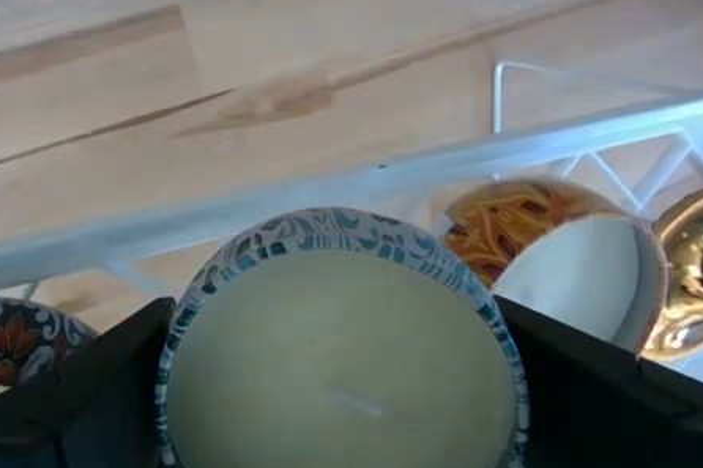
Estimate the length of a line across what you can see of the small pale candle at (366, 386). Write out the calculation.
Actual size ≈ 5.5 cm
Edges: (167, 388), (512, 385)
Apparent size = sqrt((512 - 167)^2 + (388 - 385)^2) = 345 px
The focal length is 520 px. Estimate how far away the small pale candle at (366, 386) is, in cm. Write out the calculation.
Distance from the camera = focal length * actual size / apparent size = 520 * 5.5 / 345 = 8.3 cm
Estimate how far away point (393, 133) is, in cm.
29.1
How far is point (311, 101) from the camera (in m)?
0.27
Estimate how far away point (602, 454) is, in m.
0.07
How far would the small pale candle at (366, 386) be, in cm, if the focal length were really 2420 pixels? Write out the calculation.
Distance from the camera = focal length * actual size / apparent size = 2420 * 5.5 / 345 = 38.6 cm
